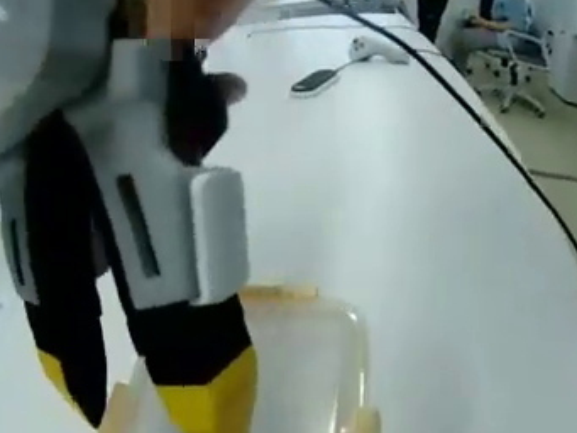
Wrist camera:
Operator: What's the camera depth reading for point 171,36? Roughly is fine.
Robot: About 8 cm
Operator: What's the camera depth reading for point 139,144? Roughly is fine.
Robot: About 8 cm
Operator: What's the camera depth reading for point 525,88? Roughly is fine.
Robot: About 291 cm
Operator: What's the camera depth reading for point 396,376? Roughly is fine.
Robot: About 20 cm
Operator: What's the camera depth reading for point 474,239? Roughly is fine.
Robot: About 27 cm
